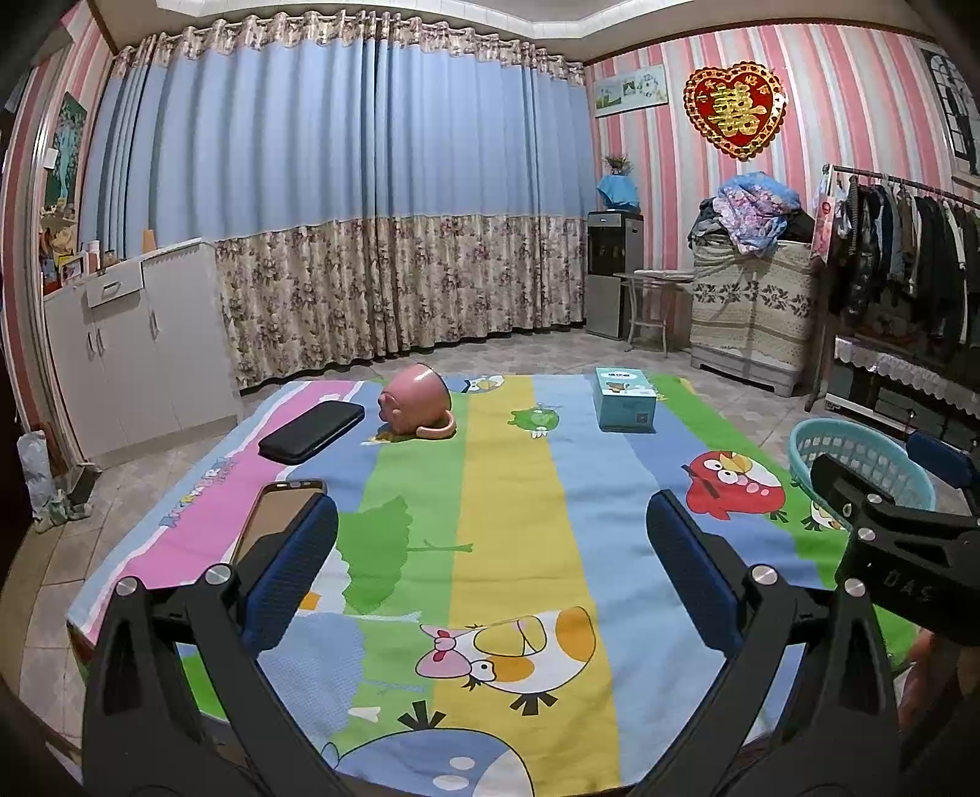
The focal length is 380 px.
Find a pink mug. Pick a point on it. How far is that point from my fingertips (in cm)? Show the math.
Where the fingertips would meet: pixel (488, 488), depth ≈ 13.1 cm
Pink mug: pixel (413, 402), depth ≈ 44.9 cm
Ahead = object depth - fingertip depth = 44.9 - 13.1 = 31.8 cm
Right of the fingertips ≈ -9.1 cm
Down from the fingertips ≈ -2.0 cm
Total distance = sqrt(ahead^2 + right^2 + down^2) = sqrt(31.8^2 + (-9.1)^2 + (-2.0)^2) = 33.1 cm
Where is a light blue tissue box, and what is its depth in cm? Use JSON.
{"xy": [624, 394], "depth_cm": 44.7}
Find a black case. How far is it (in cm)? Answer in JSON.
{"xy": [324, 422], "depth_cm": 47.0}
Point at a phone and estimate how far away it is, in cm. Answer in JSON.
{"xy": [280, 502], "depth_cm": 32.4}
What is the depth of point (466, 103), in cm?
218.7
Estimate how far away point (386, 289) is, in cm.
236.4
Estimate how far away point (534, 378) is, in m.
0.630
